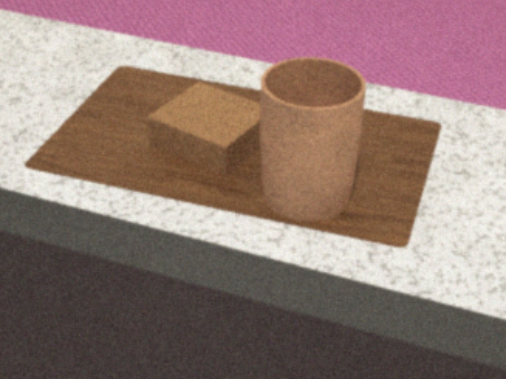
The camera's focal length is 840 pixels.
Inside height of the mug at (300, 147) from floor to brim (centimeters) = 13
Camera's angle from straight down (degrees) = 53
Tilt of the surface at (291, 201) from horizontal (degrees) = 86
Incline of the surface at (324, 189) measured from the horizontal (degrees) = 87
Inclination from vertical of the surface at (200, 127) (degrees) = 88
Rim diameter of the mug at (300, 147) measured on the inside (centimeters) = 9
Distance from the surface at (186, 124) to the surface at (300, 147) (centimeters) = 17
